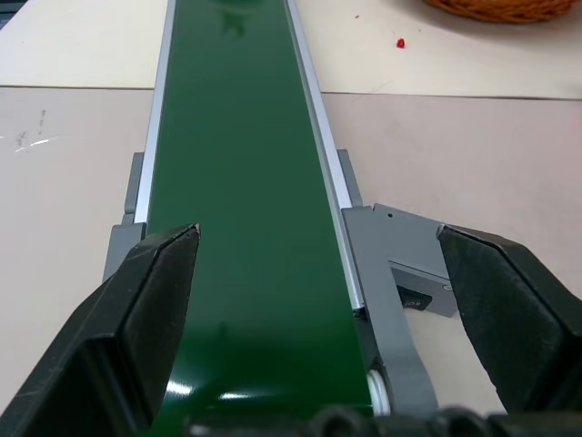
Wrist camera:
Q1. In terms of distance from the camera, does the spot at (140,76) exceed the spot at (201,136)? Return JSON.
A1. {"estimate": true}

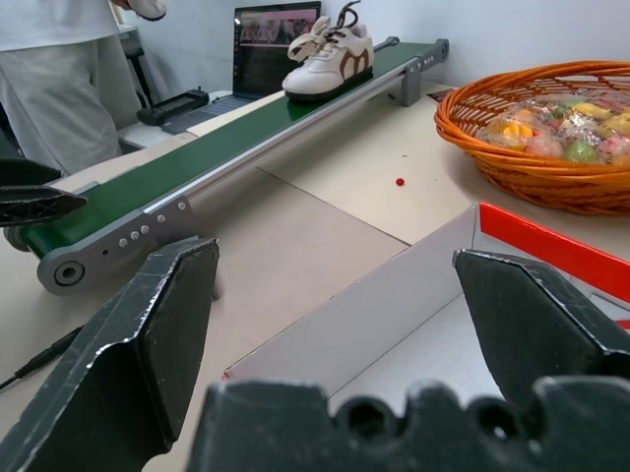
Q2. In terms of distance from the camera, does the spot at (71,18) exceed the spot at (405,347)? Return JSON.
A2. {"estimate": true}

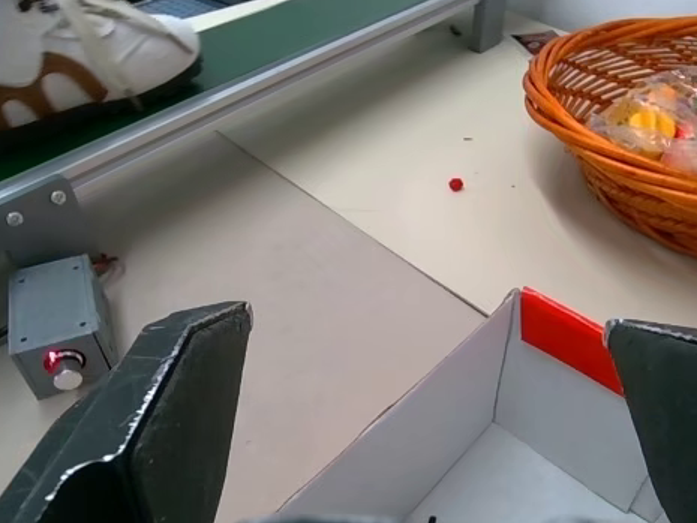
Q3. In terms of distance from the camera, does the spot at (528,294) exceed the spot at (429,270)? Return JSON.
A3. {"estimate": false}

